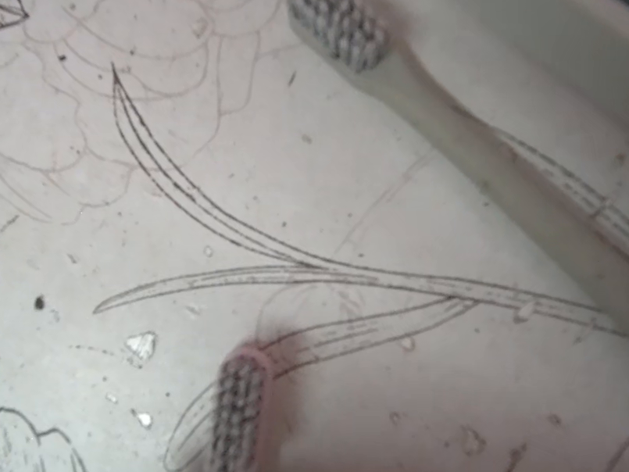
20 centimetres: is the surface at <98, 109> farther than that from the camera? Nope.
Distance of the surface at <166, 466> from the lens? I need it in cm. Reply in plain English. The distance between the lens and the surface at <166, 466> is 10.3 centimetres.
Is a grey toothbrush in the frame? Yep.
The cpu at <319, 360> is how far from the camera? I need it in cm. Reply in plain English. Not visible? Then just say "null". null
